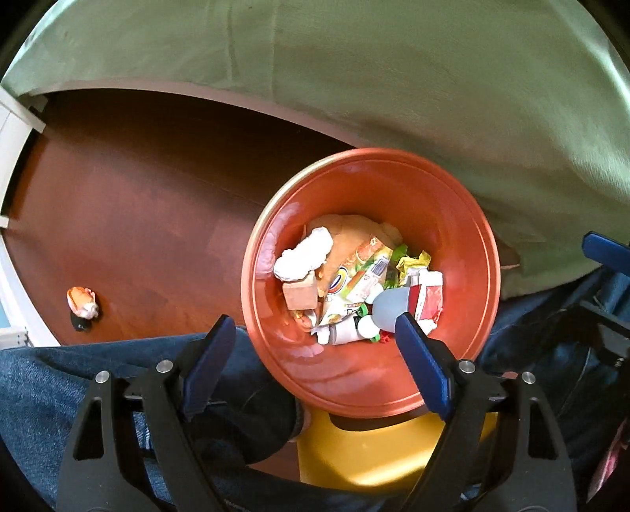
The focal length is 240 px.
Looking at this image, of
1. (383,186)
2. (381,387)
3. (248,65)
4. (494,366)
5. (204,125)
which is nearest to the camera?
(248,65)

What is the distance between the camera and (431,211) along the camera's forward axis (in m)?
0.264

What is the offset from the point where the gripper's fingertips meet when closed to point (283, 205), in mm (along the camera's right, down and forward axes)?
(-26, -75, 58)

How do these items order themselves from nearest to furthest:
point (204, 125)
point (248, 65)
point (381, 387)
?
1. point (248, 65)
2. point (381, 387)
3. point (204, 125)

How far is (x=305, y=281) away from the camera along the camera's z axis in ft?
0.928

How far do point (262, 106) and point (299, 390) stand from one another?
0.978 feet

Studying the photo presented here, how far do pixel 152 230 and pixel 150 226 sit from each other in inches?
0.51

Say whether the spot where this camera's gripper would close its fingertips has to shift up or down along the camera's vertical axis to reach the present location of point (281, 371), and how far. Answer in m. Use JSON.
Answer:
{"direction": "down", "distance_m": 0.059}

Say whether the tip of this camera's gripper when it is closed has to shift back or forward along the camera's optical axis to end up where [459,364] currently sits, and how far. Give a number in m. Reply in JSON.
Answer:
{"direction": "back", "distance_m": 0.059}

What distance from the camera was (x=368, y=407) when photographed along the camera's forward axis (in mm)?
188

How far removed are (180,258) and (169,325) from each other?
147mm

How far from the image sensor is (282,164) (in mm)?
470

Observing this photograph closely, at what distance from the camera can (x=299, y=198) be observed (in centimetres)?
20.5

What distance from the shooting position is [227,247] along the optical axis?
452mm

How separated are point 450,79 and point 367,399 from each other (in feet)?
0.908

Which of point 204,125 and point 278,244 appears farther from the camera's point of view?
point 204,125

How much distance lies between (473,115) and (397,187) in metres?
0.134

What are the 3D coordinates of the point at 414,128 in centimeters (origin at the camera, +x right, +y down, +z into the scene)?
(8.4, -10.9, 17.5)

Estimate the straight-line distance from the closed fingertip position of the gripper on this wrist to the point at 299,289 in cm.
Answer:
15.0

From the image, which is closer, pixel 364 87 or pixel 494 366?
pixel 364 87

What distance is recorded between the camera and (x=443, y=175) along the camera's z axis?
0.668ft

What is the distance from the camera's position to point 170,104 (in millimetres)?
460

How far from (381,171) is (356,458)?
336mm

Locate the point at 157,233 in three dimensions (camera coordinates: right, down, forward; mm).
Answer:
(-343, -49, 440)

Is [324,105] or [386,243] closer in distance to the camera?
[324,105]

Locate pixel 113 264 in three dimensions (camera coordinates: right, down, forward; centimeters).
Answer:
(-48.0, 2.1, 42.4)

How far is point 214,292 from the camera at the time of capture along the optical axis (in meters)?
0.445
